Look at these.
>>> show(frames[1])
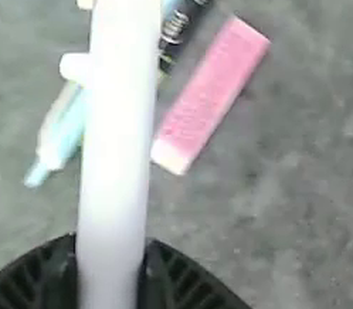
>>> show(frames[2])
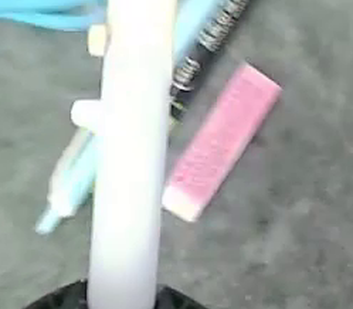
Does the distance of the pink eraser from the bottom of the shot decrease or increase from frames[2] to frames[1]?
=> increase
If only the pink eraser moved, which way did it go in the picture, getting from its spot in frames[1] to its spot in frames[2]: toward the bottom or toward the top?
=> toward the bottom
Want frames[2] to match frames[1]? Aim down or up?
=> down
